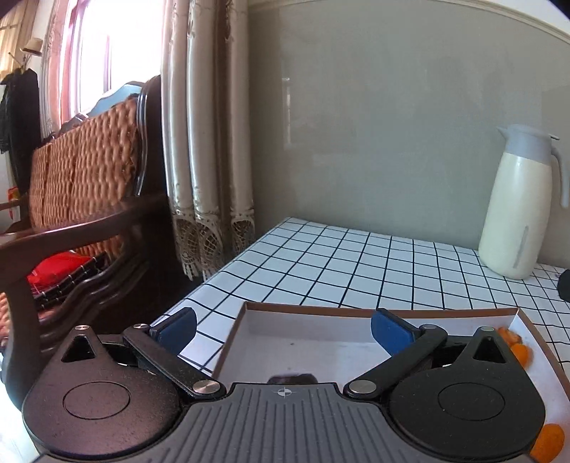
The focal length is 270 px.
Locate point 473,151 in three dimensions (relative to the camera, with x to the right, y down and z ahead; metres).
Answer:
(0.373, -0.187, 0.408)

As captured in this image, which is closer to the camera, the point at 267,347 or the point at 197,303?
the point at 267,347

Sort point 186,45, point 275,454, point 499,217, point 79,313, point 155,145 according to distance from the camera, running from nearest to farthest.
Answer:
point 275,454, point 499,217, point 186,45, point 79,313, point 155,145

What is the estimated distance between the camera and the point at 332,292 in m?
0.353

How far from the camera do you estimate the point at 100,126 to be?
639 millimetres

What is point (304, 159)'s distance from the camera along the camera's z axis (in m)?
0.569

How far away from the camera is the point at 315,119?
1.722 ft

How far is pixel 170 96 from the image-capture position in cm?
47.3

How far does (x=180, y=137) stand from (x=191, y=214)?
0.571 ft

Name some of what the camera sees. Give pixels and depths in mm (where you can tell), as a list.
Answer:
- white tray [356,342]: 262 mm
- dark fruit [291,379]
- checked counter [356,264]: 424 mm

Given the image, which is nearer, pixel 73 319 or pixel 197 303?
pixel 197 303

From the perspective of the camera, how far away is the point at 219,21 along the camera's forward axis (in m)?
0.416

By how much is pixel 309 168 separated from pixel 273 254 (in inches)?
9.10

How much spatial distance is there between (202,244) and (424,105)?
0.559 metres

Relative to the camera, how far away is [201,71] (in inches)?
17.30

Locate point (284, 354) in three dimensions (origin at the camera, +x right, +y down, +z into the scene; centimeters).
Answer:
(-0.1, 10.8, 25.1)

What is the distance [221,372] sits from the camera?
19.0 centimetres

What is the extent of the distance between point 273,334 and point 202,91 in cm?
47.6
